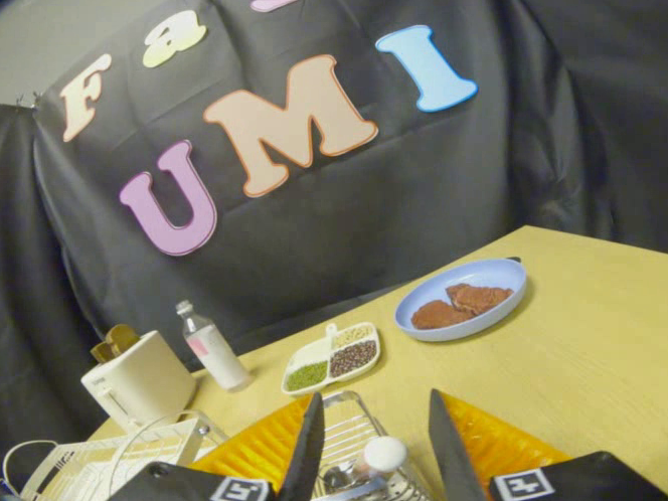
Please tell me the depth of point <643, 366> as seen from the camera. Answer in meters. About 0.165 m.
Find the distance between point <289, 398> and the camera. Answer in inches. About 16.3 in.
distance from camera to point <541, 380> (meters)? About 0.232 m.
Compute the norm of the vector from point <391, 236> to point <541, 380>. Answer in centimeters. About 58.6 cm.
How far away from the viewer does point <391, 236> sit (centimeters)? About 78.9 cm.
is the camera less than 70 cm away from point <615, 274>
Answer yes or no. Yes.
